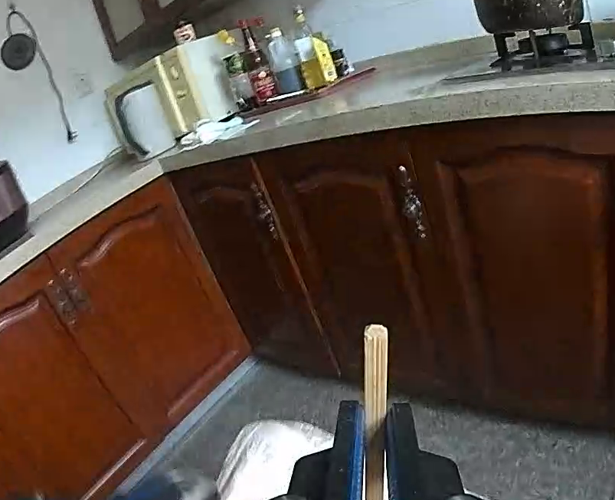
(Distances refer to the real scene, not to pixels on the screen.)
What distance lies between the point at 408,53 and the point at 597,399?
1042mm

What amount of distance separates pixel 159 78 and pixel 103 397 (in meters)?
0.97

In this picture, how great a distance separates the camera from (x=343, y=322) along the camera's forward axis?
1189 mm

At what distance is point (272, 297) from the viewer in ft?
4.36

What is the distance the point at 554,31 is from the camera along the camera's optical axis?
0.78 meters

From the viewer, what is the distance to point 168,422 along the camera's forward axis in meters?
1.36

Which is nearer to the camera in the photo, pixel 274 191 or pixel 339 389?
pixel 274 191

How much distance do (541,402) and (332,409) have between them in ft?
2.00

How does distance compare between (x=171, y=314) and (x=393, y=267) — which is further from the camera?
(x=171, y=314)

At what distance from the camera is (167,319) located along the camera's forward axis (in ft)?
4.45

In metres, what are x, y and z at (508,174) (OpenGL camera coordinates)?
(0.323, 0.128, -0.713)

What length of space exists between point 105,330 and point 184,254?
33.3 centimetres

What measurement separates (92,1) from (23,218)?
40.80 inches

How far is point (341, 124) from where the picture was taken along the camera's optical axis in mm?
852

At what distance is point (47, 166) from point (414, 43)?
52.30 inches

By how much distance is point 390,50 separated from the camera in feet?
4.31

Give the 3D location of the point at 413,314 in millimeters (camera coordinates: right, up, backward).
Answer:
(234, -142, -1022)

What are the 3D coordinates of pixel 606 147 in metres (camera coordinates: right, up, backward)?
(0.430, 0.160, -0.579)

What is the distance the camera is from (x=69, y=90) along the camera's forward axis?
158.2 cm

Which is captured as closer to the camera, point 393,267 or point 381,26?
point 393,267

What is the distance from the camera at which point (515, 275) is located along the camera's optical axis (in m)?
0.80

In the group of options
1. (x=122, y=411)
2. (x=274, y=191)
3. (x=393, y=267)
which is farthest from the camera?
(x=122, y=411)

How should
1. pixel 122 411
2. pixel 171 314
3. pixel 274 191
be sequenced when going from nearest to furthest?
pixel 274 191
pixel 122 411
pixel 171 314
